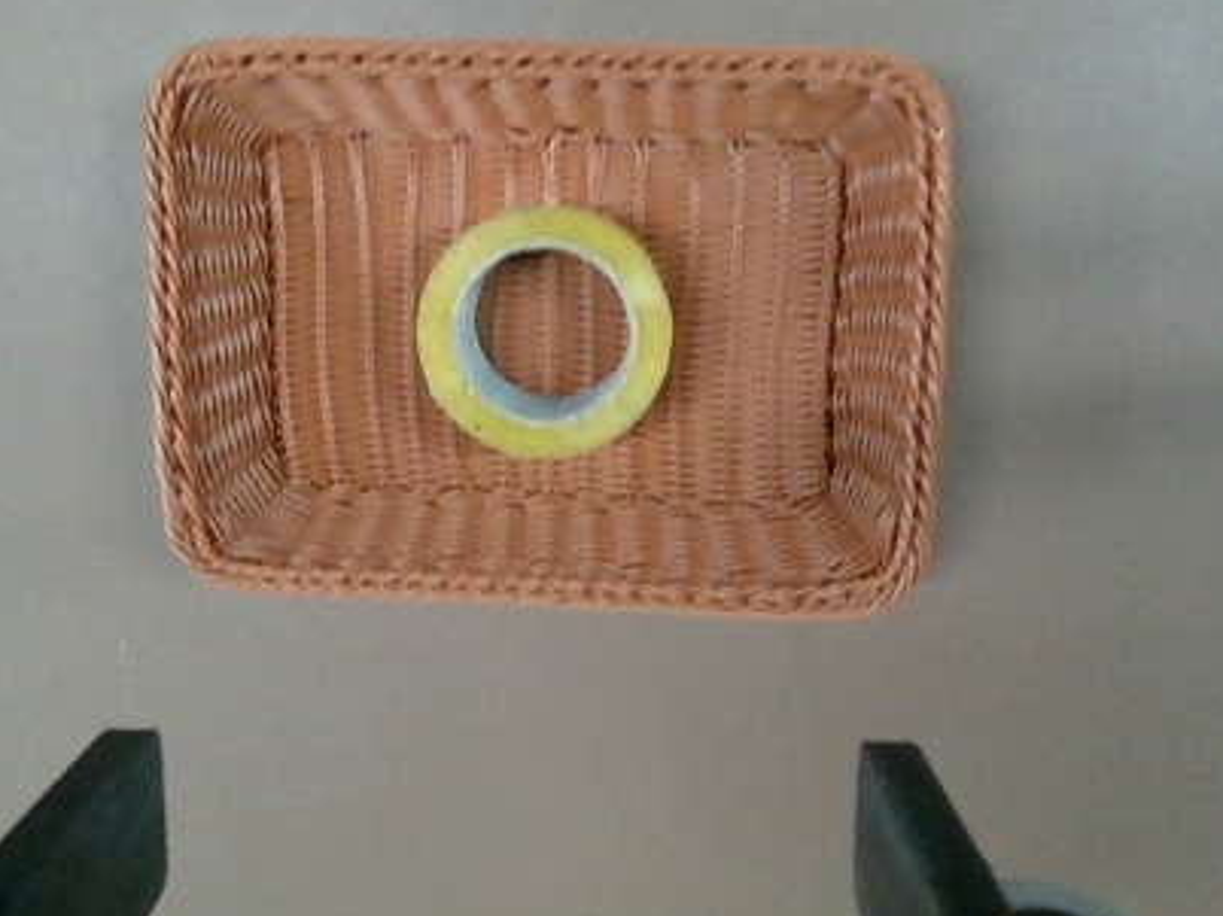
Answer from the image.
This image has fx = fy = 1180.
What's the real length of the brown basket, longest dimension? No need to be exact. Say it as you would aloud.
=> Three hundred forty-five millimetres
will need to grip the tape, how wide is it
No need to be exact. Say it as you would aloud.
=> One hundred twelve millimetres
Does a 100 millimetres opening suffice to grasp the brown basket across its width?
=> No
